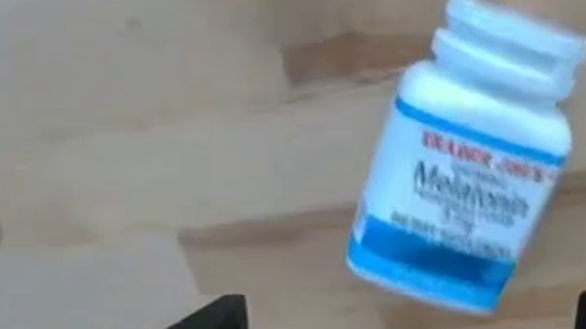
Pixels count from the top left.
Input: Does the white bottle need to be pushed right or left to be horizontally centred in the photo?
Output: left
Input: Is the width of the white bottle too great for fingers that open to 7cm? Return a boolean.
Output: false
